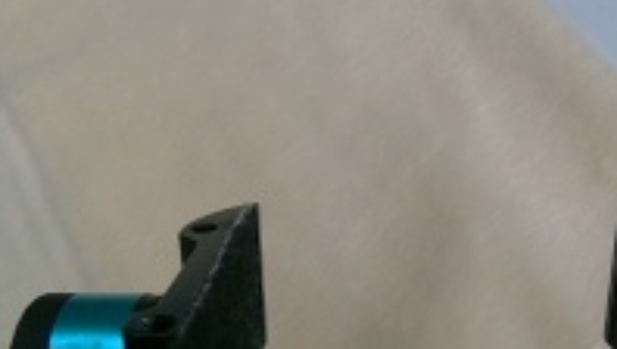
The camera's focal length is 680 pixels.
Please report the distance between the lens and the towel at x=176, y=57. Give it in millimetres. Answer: 253 millimetres
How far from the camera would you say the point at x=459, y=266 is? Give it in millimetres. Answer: 201 millimetres
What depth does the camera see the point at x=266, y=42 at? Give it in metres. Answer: 0.255 metres
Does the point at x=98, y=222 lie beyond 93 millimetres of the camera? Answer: Yes
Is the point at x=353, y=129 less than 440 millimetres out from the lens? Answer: Yes
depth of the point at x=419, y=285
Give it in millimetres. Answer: 198 millimetres
